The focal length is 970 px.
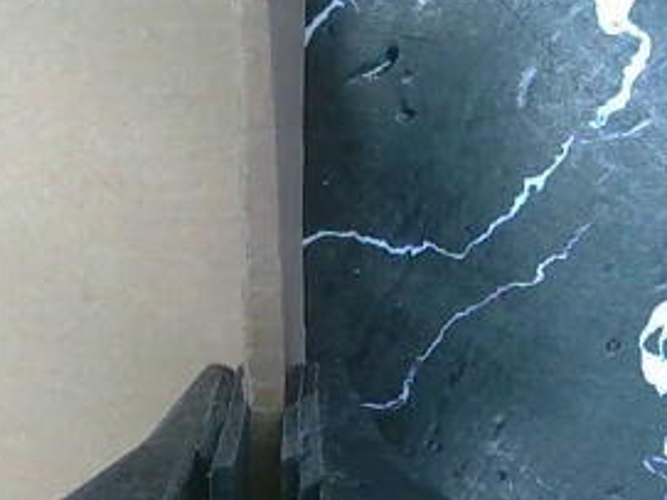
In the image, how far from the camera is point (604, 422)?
18.1 centimetres

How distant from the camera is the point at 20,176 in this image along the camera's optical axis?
18.0cm

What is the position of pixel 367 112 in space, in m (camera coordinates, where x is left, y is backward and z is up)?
(-0.006, -0.176, 0.025)

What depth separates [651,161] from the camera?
0.564ft

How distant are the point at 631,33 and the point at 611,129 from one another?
17 mm

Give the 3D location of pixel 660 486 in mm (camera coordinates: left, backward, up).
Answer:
(-62, -182, -45)

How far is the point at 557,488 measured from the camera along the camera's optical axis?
0.605 ft

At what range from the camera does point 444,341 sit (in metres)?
0.182

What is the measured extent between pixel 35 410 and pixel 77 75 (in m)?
0.066

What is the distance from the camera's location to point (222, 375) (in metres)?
0.135

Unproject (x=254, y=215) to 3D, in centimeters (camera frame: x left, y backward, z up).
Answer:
(1.2, -15.3, 0.5)

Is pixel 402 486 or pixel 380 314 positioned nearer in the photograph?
pixel 402 486

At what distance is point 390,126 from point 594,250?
4.3 centimetres

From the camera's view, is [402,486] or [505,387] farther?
[505,387]

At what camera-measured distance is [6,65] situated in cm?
17.6

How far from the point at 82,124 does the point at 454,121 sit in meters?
0.068

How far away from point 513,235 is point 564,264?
11mm

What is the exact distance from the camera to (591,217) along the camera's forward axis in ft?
0.574

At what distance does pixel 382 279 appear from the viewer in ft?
0.595

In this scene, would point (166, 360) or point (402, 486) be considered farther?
point (166, 360)
